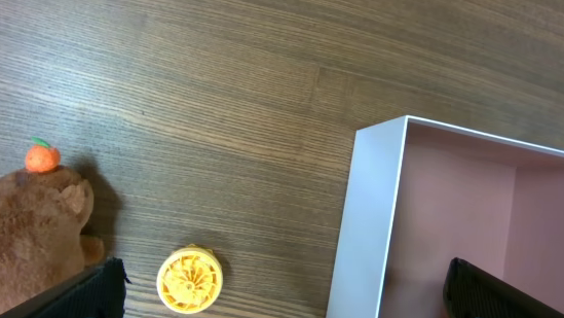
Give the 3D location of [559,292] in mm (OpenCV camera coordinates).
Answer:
(248, 120, 292)

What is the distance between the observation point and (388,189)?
0.772ft

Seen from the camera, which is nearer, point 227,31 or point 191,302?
point 191,302

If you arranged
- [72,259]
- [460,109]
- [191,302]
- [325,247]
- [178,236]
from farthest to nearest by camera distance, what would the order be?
[460,109], [325,247], [178,236], [191,302], [72,259]

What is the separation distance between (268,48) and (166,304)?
0.779 feet

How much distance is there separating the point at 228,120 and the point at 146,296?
0.549 ft

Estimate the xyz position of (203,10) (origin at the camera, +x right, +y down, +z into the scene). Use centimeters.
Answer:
(-7.2, -13.6, 30.6)

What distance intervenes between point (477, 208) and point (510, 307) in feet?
1.04

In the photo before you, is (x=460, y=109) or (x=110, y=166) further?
(x=460, y=109)

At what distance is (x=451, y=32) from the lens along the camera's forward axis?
1.145 ft

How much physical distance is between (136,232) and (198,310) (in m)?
0.08

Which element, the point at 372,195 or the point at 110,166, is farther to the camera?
the point at 110,166

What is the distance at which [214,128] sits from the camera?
0.990 feet

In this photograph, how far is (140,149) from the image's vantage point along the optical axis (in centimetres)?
29.0

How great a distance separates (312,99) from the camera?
1.047 feet

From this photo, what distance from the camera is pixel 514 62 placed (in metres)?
0.36

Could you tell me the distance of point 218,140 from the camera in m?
0.30

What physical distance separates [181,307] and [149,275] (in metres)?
0.04

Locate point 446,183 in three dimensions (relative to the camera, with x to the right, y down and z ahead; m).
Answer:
(0.169, 0.025, 0.339)

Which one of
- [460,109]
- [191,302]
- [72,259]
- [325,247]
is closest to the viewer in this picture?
[72,259]

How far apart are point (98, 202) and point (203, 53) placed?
158mm

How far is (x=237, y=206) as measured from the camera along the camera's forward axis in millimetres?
302

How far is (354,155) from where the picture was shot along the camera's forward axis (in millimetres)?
316
